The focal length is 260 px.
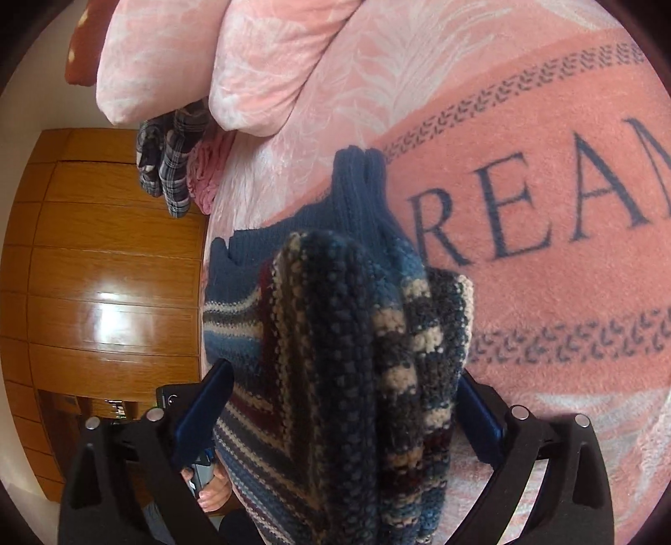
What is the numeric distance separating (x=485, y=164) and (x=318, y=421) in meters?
0.115

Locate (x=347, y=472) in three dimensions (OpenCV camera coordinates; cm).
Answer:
(0.4, 5.6, 6.2)

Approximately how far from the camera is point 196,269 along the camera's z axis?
1.850 metres

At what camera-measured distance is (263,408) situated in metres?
0.113

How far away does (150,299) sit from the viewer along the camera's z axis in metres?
1.597

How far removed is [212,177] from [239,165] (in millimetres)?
366

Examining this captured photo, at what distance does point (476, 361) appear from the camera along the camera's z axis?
86 mm

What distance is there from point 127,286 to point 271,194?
1917 mm

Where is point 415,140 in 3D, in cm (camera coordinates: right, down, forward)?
(4.4, -7.9, 11.9)

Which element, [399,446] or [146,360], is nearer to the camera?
[399,446]

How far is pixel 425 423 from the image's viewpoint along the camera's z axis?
76 mm

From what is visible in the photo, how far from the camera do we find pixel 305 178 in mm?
229

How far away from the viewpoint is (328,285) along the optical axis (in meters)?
0.069

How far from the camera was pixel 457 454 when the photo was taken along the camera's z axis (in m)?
0.083

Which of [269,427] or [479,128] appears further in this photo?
[269,427]

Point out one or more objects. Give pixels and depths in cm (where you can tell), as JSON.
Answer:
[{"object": "plaid garment", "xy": [172, 164], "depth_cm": 63.1}, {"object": "wooden wardrobe", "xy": [105, 273]}, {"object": "sweater", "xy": [336, 356], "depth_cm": 6.7}]

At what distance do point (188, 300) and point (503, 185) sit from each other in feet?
6.928

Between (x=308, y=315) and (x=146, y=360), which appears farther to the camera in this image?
(x=146, y=360)
